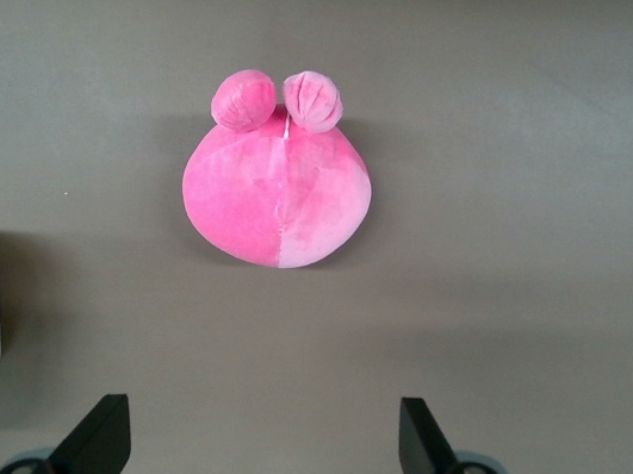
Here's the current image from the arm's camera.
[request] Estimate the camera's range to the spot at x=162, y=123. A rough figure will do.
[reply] I'd estimate 53 centimeters.
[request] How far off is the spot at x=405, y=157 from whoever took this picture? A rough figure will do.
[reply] It's about 55 centimeters away.
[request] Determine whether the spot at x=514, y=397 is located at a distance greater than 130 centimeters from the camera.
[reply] No
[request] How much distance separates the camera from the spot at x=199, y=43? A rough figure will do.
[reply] Maybe 52 centimeters.
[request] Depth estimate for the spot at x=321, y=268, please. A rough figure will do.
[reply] Roughly 56 centimeters from the viewpoint.
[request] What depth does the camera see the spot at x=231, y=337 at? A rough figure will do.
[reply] 57 centimeters, roughly.
